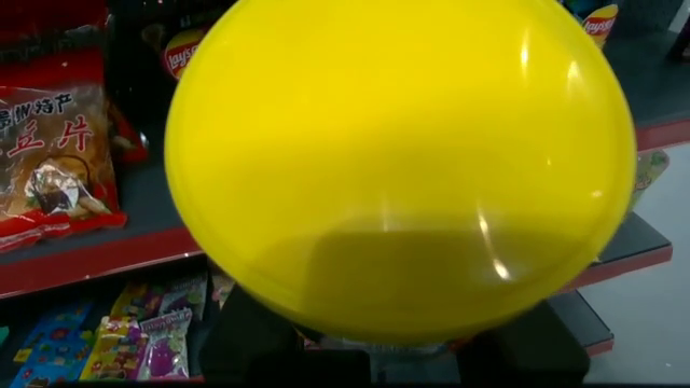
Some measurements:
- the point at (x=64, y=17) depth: 51cm
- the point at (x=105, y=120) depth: 49cm
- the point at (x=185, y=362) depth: 70cm
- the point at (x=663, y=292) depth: 133cm
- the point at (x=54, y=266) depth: 40cm
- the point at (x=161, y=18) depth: 54cm
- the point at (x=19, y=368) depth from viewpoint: 71cm
